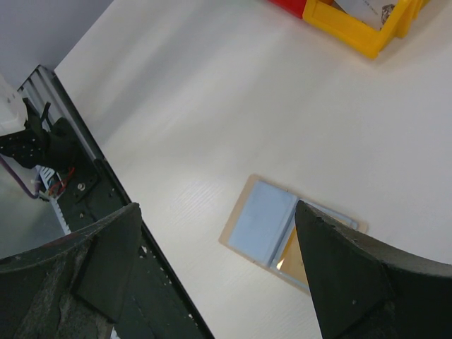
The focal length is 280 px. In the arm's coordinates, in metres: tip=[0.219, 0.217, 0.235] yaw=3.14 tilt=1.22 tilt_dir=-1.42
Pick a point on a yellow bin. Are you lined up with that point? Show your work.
Yellow bin: at (332, 20)
Where the gripper would land if lowered vertically: (287, 238)
Gap right in the picture ≈ 0.084 m
Gap up in the picture ≈ 0.270 m
Picture right, in the arm's axes = (cos(yaw), sin(yaw)) = (cos(3.14), sin(3.14)) = (-1.000, 0.002)
Picture up, in the arm's axes = (-sin(yaw), cos(yaw)) = (-0.002, -1.000)
Move = gap right × picture right + gap up × picture up = 0.084 × (-1.000, 0.002) + 0.270 × (-0.002, -1.000) = (-0.085, -0.270) m
Target = tip + move = (0.219, 0.217) + (-0.085, -0.270) = (0.134, -0.053) m
Distance to move = √((-0.085)² + (-0.270)²) = 0.283 m
Lined up (within 0.02 m)? 0.283 ≥ 0.02, so no
